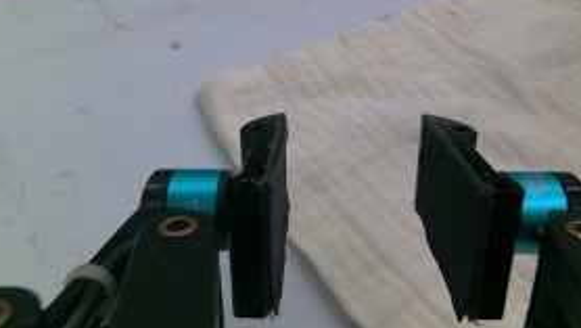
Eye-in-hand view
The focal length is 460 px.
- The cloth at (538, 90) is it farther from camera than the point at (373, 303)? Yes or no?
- yes
